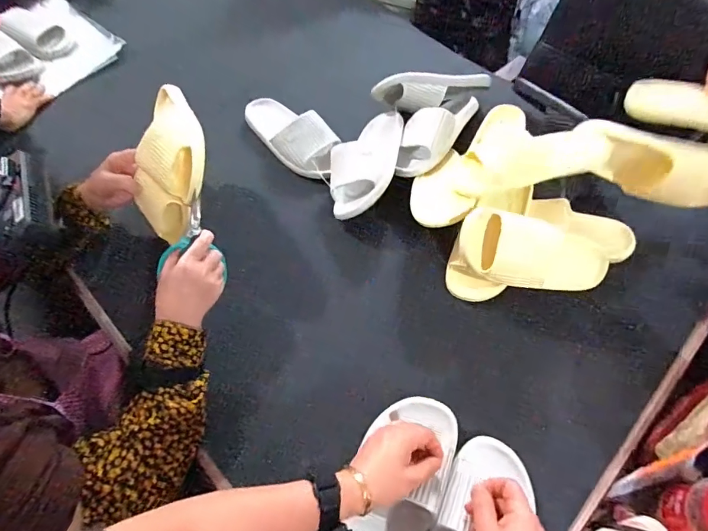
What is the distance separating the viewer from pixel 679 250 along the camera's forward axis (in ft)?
2.406

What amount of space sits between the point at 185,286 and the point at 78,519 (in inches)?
11.09

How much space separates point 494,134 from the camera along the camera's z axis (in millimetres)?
799

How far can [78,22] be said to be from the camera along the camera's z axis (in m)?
1.055

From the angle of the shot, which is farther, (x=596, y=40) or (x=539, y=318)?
(x=596, y=40)

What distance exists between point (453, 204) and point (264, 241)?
1.083ft

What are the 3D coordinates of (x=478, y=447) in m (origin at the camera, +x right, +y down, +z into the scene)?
(0.161, 0.236, 0.548)

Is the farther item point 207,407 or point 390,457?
point 207,407

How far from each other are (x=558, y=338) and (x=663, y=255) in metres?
0.243

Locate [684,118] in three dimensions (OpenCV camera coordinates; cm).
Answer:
(51.1, -22.8, 65.6)

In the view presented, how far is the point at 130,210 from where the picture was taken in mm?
781

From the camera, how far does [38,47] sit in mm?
996

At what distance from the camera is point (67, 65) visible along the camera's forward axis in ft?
3.247

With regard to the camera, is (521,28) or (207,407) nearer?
(207,407)

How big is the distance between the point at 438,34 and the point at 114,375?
5.520ft

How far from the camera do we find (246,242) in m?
0.735

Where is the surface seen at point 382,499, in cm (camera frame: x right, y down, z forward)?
(2.9, 24.4, 44.0)

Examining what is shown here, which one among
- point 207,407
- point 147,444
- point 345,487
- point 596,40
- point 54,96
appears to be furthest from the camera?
point 596,40

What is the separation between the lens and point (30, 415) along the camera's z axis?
1.577 feet

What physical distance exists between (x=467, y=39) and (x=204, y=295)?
5.196ft

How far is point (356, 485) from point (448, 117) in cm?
63.4

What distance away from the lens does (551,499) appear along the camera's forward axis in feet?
1.979

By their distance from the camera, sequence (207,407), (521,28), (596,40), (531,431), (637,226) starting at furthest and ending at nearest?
(521,28)
(596,40)
(637,226)
(531,431)
(207,407)
